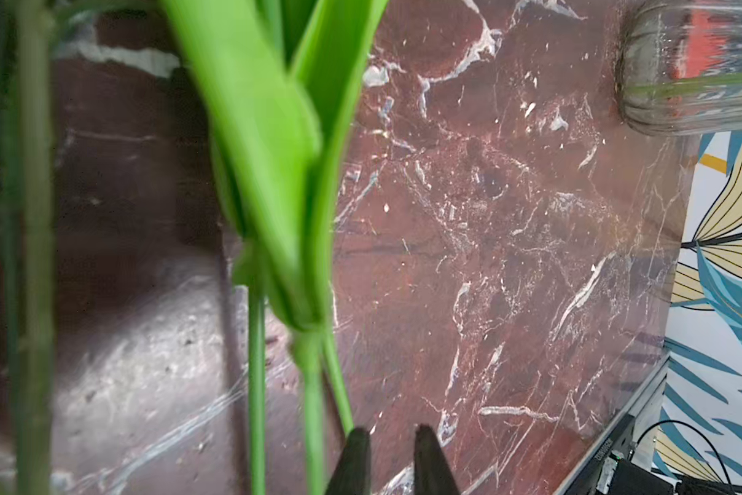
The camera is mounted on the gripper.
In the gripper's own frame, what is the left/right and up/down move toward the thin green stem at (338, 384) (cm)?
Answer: left: 2.1 cm / down: 4.2 cm
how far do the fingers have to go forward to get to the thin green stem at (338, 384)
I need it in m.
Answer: 0.053 m
